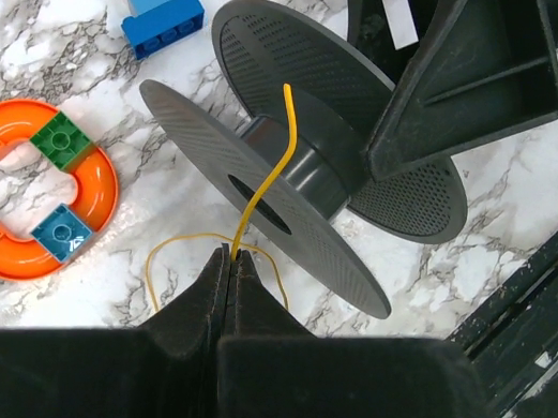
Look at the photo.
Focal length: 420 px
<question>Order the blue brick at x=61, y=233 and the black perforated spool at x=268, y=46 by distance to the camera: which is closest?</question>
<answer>the black perforated spool</answer>
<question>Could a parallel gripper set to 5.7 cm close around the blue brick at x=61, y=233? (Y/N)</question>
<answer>Y</answer>
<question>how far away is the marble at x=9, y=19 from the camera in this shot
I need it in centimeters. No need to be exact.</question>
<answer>approximately 34 cm</answer>
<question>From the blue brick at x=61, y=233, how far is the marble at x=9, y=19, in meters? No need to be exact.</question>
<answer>approximately 0.18 m</answer>
